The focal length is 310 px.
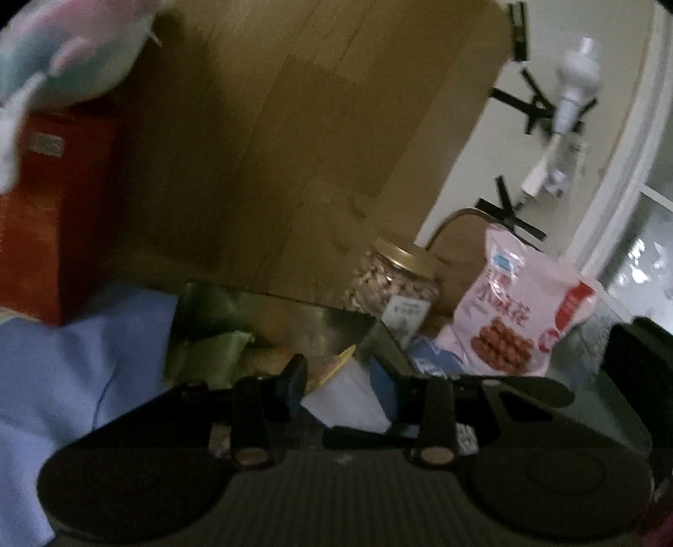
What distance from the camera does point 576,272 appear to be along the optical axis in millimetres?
403

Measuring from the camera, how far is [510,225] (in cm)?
47.8

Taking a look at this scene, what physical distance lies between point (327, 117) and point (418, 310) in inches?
10.02

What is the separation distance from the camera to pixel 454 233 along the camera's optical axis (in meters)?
0.448

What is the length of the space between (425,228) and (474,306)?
150 mm

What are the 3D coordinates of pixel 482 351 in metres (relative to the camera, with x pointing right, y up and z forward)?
(0.225, -0.102, 0.469)

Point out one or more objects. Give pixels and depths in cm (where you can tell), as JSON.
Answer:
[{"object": "pink snack bag", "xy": [521, 315], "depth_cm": 42.5}, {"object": "dark box", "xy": [260, 319], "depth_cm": 29.0}, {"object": "brown board", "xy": [294, 126], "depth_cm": 30.4}, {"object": "small white plastic cup", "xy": [345, 400]}, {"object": "blue cloth", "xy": [62, 378]}]

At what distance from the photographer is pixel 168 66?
22.1 centimetres

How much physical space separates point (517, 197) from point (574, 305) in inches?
8.06

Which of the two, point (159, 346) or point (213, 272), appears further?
point (213, 272)

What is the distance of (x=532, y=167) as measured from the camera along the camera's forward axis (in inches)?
16.87

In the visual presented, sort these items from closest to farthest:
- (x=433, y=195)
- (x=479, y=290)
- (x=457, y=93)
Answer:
(x=457, y=93), (x=433, y=195), (x=479, y=290)

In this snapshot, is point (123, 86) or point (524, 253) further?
point (524, 253)

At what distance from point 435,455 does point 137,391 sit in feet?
0.812

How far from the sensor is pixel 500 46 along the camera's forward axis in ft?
0.963

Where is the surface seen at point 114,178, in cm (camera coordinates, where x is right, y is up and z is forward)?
(-25.8, 12.4, 26.4)

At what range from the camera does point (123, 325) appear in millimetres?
252

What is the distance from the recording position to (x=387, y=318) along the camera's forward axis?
37.2 cm
